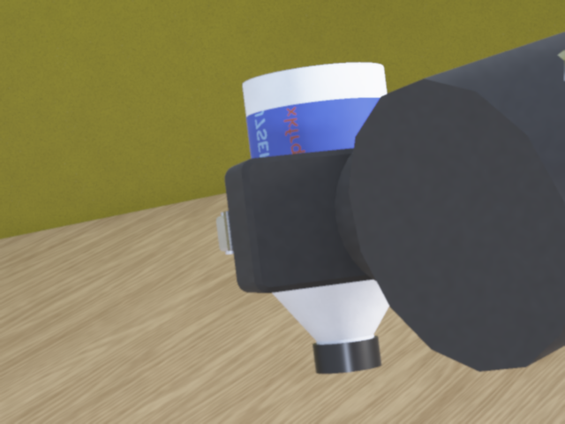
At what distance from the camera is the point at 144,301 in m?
2.598

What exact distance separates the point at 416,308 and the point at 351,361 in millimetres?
206

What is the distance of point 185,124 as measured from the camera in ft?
9.984

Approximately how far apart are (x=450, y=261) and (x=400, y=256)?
0.020 m

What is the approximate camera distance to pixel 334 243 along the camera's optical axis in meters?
0.455

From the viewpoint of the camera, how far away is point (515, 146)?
0.302 m

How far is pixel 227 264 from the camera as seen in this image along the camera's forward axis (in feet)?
8.988

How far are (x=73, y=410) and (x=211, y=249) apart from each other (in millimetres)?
698

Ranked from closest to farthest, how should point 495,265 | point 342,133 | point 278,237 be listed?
point 495,265, point 278,237, point 342,133

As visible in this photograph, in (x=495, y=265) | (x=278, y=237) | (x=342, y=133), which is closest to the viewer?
(x=495, y=265)

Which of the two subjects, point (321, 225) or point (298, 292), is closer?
point (321, 225)

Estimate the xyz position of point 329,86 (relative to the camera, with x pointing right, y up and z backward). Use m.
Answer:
(0.020, 0.054, -0.538)

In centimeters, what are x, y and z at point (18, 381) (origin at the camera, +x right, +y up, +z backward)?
(-49.0, -31.3, -232.5)

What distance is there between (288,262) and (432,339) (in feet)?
0.364

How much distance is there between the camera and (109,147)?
117.90 inches

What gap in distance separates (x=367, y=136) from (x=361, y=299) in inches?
8.20

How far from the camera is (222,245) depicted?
518 millimetres

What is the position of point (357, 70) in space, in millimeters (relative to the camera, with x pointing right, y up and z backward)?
(32, 61, -544)

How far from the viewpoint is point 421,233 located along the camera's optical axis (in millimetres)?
338

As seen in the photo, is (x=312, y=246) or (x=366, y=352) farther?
(x=366, y=352)

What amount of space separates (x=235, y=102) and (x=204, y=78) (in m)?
0.102

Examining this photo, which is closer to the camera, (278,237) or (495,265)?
(495,265)

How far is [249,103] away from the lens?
1.831 feet
